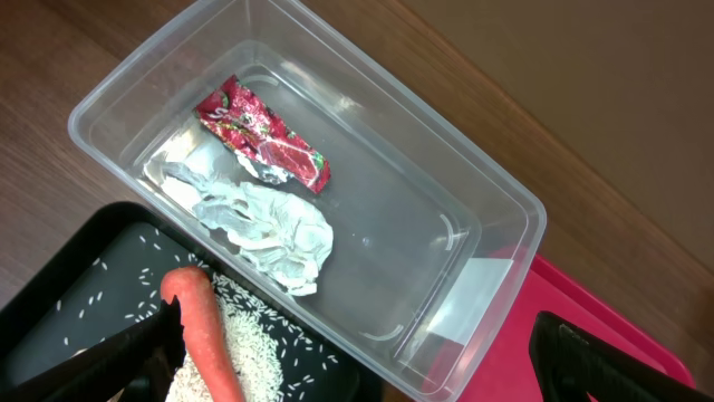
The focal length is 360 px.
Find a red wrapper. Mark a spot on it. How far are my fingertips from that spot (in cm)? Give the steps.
Where the fingertips would meet: at (354, 330), depth ≈ 9.5 cm
Red wrapper: at (234, 113), depth ≈ 34.4 cm
Forward = object depth − fingertip depth = 34.4 − 9.5 = 24.9 cm
Right of the fingertips ≈ -11.6 cm
Down from the fingertips ≈ -11.8 cm
Distance = √(forward² + right² + down²) = √(24.9² + (-11.6)² + (-11.8)²) = 29.9 cm
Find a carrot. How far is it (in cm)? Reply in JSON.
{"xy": [184, 283], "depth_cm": 28.2}
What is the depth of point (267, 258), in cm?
30.4
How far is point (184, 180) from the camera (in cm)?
32.3
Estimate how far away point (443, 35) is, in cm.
44.1
